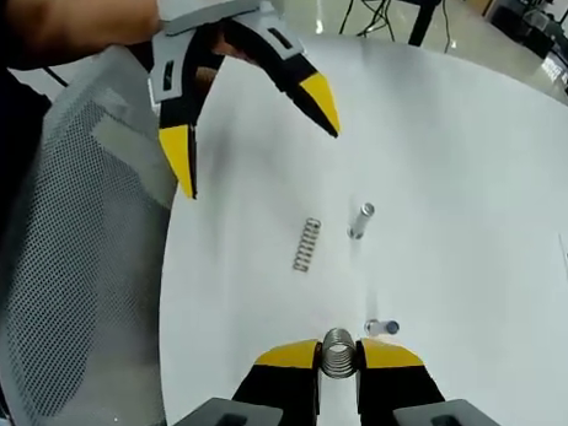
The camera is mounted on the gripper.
distance from camera to the pin seen at 380,329 (cm):
19
distance from camera to the spot at 465,291 (cm):
22
distance from camera to the spot at 203,117 (cm):
35
